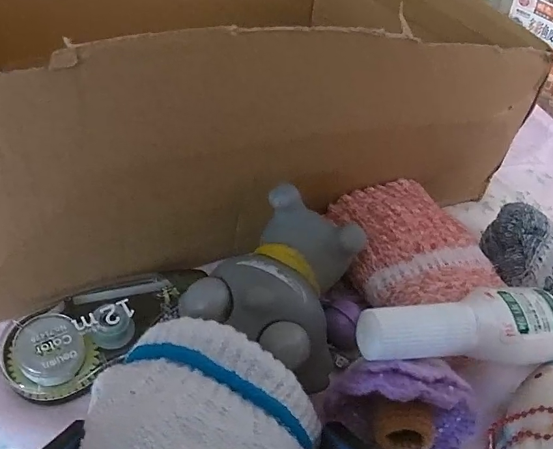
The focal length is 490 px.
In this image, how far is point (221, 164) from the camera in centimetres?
16.3

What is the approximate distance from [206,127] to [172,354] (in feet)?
0.23

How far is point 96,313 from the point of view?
0.17m

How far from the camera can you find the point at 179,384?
120 millimetres

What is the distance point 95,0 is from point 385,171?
0.23m

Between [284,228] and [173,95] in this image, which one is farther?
[284,228]

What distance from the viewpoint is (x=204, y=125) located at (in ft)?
0.48

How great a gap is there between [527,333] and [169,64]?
0.14m

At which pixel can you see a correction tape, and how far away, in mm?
(64,347), 155 mm

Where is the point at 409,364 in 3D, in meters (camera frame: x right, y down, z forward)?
(0.042, 0.042, 0.143)

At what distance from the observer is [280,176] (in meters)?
0.18

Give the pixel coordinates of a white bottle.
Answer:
[467, 324]

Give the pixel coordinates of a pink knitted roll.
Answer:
(402, 241)

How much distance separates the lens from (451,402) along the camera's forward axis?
0.445ft

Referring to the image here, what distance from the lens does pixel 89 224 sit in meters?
0.15

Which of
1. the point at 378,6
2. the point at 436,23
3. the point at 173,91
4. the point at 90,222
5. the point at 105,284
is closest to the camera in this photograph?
the point at 173,91

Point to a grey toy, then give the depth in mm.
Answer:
[279, 294], 150 mm

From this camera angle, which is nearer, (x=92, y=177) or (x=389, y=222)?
(x=92, y=177)

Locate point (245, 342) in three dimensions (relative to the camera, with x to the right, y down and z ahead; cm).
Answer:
(-0.8, 3.3, 13.4)

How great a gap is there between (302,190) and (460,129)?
84 millimetres

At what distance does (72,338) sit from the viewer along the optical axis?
0.520 feet

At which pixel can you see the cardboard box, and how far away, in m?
(182, 137), 0.147 m
